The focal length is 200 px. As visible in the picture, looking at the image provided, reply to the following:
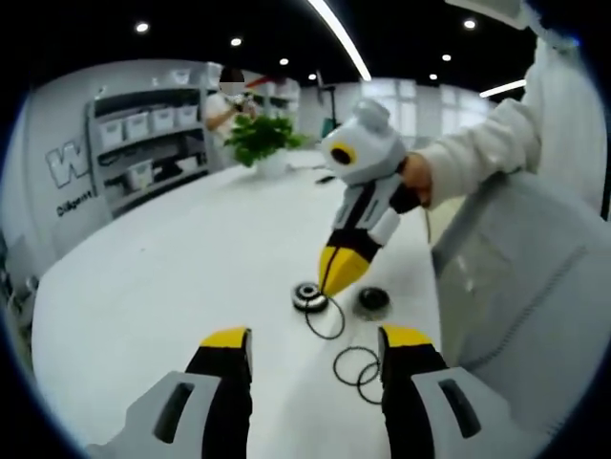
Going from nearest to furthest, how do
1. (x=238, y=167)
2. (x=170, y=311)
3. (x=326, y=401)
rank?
(x=326, y=401) < (x=170, y=311) < (x=238, y=167)

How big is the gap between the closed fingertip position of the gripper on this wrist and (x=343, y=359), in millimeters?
86

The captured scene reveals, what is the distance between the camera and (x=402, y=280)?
0.848ft

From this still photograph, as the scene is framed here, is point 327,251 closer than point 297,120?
Yes

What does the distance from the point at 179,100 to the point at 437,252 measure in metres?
3.036

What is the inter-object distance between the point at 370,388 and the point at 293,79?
17.256 ft

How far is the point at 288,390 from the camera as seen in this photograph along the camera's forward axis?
14.1 cm

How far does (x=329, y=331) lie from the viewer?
0.657ft

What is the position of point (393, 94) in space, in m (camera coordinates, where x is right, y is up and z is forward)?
(1.964, 3.342, 3.710)

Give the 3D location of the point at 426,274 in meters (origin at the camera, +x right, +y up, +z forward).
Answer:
(0.169, -0.060, 0.262)

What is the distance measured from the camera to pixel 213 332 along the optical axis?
19.7cm

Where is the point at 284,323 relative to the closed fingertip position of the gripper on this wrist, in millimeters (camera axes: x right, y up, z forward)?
(-34, -41, 96)

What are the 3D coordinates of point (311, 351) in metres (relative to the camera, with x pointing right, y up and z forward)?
(0.000, -0.116, 0.179)

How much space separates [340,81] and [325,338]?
5.551m

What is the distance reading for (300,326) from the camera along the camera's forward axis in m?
0.208

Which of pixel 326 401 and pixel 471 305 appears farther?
pixel 471 305

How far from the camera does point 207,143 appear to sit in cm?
203.7

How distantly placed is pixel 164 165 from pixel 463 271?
8.816 feet

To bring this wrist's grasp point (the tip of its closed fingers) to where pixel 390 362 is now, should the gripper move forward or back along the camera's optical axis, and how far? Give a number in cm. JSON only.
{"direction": "back", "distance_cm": 4.7}

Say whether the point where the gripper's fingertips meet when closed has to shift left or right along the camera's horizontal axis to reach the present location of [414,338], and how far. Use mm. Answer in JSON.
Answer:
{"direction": "right", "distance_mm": 49}

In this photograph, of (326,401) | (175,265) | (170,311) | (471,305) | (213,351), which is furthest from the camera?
(175,265)

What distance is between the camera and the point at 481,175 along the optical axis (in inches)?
8.03

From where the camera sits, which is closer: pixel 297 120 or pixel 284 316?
pixel 284 316

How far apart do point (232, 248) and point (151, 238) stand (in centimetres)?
28.3

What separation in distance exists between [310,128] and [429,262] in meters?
4.891

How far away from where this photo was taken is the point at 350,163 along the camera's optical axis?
7.64 inches

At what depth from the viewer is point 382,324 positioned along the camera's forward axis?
0.655 feet
